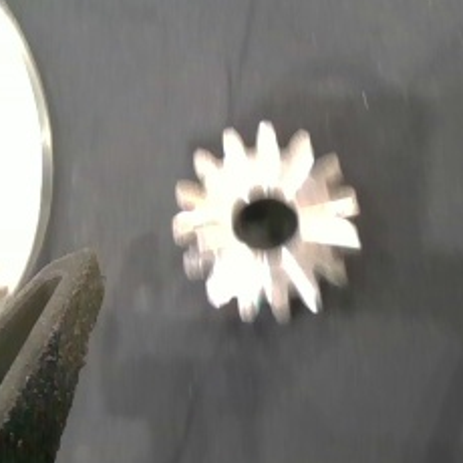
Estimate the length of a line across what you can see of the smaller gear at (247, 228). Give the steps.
True span ≈ 3.9 cm
Edges: (188, 248), (352, 193)
Span in the image = √((352 - 188)² + (248 - 193)²) = 173 px
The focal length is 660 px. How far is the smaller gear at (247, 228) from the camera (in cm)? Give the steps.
Depth = focal length × true span / span in the image = 660 × 3.9 / 173 = 14.9 cm
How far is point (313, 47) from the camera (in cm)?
16.1
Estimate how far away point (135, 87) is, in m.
0.165
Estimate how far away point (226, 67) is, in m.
0.163
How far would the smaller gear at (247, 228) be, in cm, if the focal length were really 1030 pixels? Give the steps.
Depth = focal length × true span / span in the image = 1030 × 3.9 / 173 = 23.2 cm
